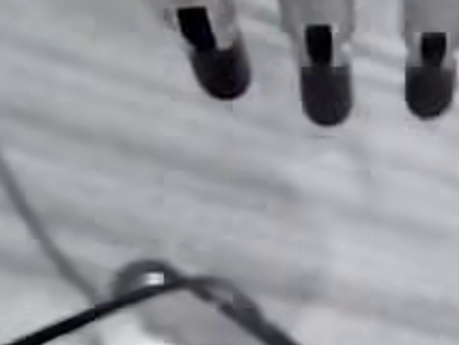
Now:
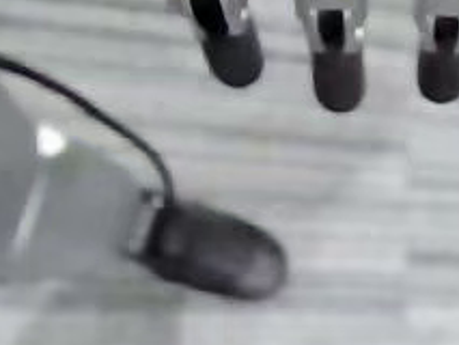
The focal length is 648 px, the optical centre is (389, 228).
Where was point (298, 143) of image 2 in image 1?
out of view
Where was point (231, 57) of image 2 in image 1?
on the gripper
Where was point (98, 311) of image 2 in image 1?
[340, 315]
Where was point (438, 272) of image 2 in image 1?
out of view
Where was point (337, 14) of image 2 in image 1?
on the gripper
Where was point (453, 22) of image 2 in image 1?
on the gripper
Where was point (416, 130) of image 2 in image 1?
out of view
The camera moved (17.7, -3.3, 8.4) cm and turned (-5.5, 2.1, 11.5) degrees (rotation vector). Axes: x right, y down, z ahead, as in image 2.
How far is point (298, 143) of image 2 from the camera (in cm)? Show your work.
In image 1: out of view, so can't triangulate
Estimated depth ≈ 57.9 cm
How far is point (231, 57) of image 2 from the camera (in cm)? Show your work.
In image 1: it moves with the camera, so can't triangulate
Estimated depth ≈ 17.3 cm
